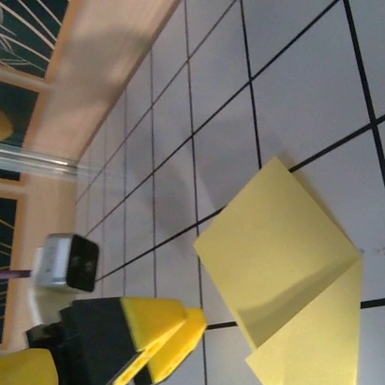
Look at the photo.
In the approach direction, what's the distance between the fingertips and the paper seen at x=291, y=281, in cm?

14.2 cm.

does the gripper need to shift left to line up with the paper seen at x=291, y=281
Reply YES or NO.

NO.

